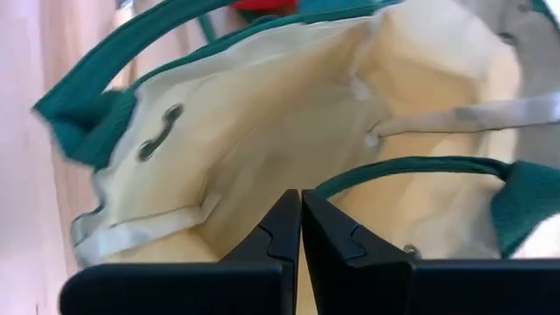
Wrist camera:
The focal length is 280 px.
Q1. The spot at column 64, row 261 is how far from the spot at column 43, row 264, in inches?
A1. 0.7

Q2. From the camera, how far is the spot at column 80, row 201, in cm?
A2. 23.3

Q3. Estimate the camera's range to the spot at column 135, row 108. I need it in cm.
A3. 9.6

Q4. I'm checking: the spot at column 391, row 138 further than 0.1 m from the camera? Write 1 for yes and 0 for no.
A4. 1

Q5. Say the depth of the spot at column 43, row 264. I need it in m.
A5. 0.229

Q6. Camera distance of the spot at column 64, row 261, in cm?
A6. 23.0

